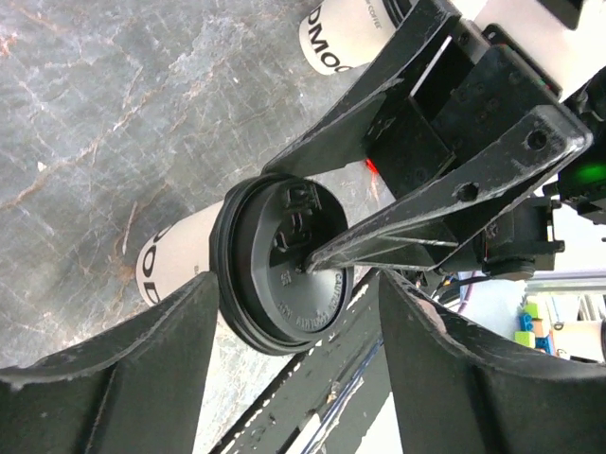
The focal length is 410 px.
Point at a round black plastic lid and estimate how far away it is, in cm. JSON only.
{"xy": [282, 303], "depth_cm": 18.3}
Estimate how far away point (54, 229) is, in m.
0.229
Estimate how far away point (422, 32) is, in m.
0.192
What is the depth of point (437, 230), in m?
0.209
